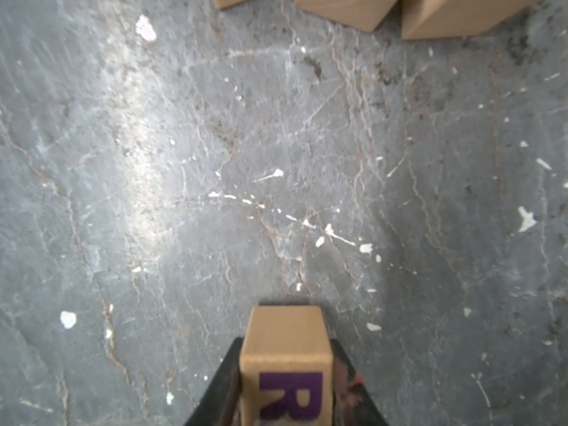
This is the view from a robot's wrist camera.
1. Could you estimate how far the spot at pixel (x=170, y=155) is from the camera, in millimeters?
From the viewpoint of this photo, the spot at pixel (x=170, y=155) is 93 mm away.
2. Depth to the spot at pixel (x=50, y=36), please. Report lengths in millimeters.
The spot at pixel (x=50, y=36) sits 85 mm from the camera.
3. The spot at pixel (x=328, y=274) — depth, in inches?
Seen from the camera, the spot at pixel (x=328, y=274) lies at a depth of 4.1 in.
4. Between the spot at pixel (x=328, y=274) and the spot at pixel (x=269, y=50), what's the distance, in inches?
Measured point to point, the spot at pixel (x=328, y=274) and the spot at pixel (x=269, y=50) are 3.4 in apart.
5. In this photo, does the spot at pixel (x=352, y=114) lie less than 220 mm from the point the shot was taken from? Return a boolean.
true
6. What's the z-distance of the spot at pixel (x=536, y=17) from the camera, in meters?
Seen from the camera, the spot at pixel (x=536, y=17) lies at a depth of 0.086 m.
